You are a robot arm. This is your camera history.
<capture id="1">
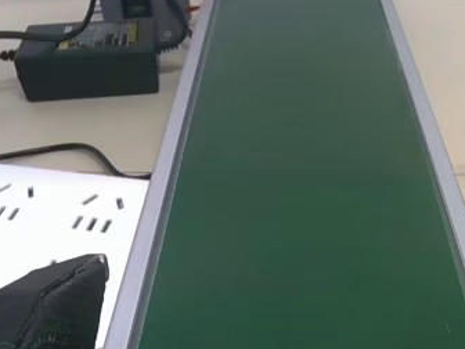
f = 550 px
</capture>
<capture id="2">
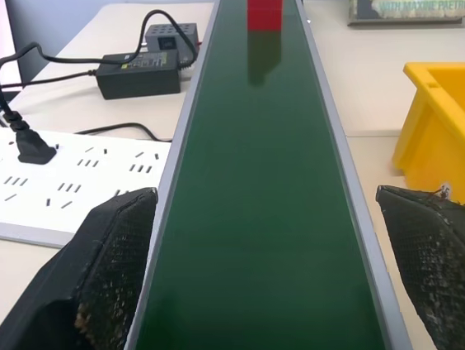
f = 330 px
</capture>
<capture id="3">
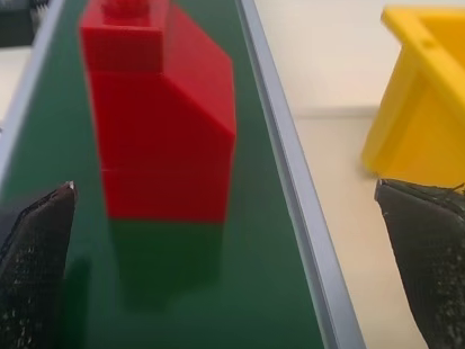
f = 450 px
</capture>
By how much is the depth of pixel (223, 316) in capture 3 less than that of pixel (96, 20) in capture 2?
467 millimetres
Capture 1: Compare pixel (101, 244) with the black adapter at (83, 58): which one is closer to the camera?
pixel (101, 244)
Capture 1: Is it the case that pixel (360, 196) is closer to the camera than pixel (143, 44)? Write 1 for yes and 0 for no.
1
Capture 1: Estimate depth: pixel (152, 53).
351 millimetres
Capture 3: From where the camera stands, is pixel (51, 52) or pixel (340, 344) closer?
pixel (340, 344)
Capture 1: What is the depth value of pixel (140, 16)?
412 millimetres
